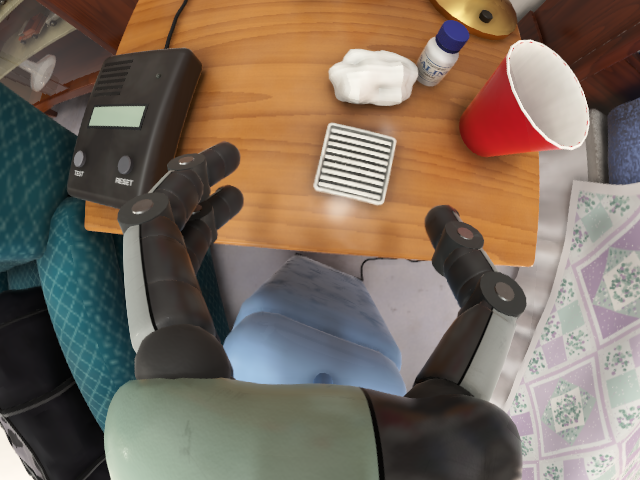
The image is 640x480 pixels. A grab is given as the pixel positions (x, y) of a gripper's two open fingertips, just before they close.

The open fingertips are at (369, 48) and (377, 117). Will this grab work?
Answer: Yes

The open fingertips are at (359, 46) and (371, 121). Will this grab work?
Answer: Yes

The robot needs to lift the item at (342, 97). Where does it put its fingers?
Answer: [[371, 47], [371, 120]]

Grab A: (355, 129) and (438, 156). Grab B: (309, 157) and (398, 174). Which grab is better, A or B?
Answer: B

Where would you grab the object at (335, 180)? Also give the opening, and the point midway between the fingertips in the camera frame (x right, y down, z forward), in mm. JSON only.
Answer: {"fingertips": [[309, 155], [398, 176]], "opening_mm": 88, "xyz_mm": [33, -72, 256]}

